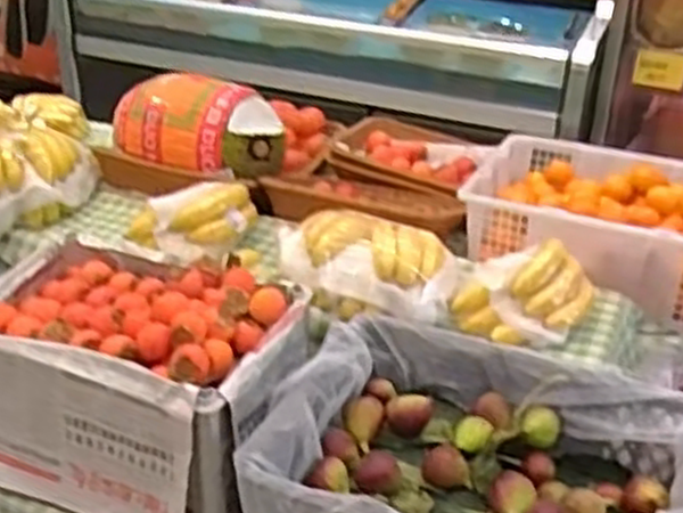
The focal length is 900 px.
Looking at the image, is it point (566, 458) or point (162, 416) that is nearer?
point (162, 416)

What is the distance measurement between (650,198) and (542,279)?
1.317ft

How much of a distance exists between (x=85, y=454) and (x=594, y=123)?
6.431 feet

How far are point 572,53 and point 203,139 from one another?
1.35 m

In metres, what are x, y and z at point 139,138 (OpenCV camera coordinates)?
(-0.367, -0.214, 1.614)

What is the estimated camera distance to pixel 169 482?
3.505ft

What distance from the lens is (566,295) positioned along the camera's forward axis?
1279 millimetres

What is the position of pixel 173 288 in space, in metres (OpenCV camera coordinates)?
(-0.223, 0.043, 1.181)

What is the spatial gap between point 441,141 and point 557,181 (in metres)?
0.32

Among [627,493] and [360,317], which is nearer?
[627,493]

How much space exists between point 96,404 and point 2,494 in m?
0.26

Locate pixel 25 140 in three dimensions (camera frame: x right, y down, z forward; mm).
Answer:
(-552, -202, 1543)

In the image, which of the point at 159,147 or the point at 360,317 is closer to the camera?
the point at 360,317

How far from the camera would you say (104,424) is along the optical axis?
42.84 inches

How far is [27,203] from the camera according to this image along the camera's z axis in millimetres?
1520

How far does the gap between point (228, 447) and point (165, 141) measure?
703 millimetres

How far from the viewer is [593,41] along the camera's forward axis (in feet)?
8.36

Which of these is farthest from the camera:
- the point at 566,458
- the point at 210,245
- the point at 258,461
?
the point at 210,245

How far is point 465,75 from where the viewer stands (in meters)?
2.80

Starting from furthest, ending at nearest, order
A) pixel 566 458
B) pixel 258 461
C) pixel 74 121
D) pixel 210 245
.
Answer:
pixel 74 121 → pixel 210 245 → pixel 566 458 → pixel 258 461

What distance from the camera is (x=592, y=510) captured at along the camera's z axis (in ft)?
3.42

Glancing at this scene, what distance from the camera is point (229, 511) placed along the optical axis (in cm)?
112.6

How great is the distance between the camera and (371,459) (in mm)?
1125
